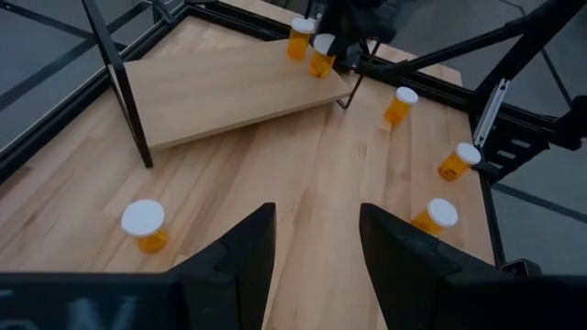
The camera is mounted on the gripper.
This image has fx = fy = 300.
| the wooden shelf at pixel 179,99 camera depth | 48.1 cm |
